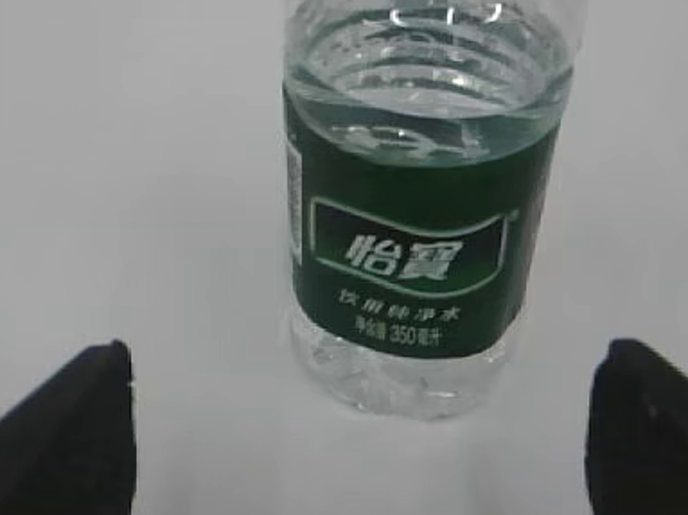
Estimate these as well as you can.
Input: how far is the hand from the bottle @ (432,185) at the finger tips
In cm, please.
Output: about 6 centimetres
